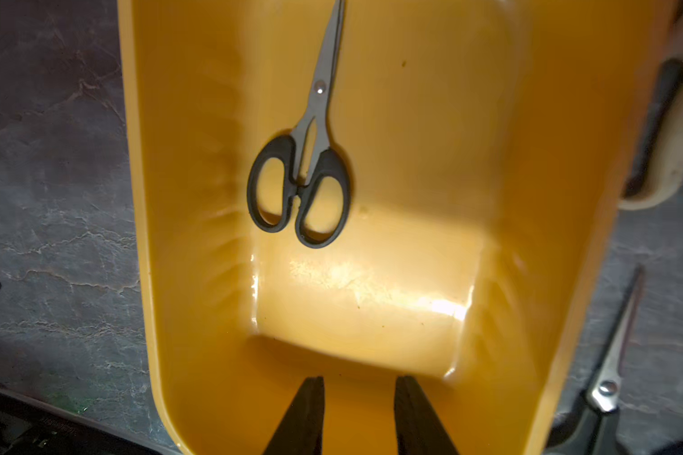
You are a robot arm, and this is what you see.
<question>Taking min over x of the image's centre point and the emptied mustard-yellow plastic tray at (496,64), which would be picked, the centre or the object?</question>
<answer>the centre</answer>
<question>If the camera swivels sideways, in which direction, right or left, does the emptied mustard-yellow plastic tray at (496,64) get centred before it is lost?</question>
<answer>right</answer>
